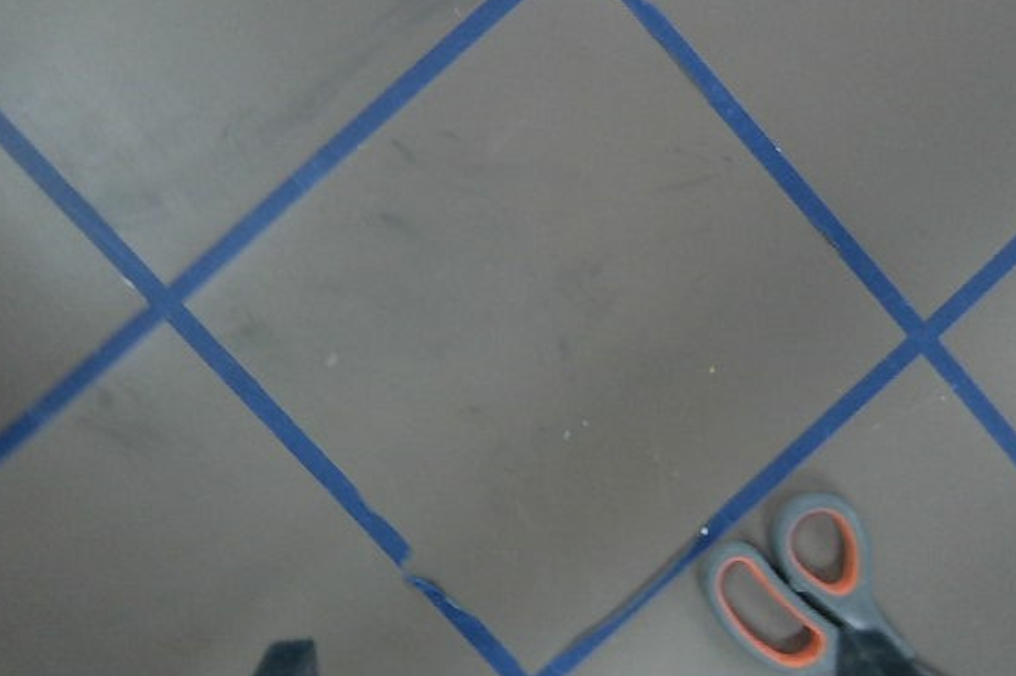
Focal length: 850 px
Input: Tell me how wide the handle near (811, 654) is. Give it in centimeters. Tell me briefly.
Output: Side to side, the width of the handle near (811, 654) is about 3.2 centimetres.
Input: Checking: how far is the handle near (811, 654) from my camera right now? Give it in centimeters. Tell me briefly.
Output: Looking through the camera, the handle near (811, 654) is about 38.5 centimetres away.
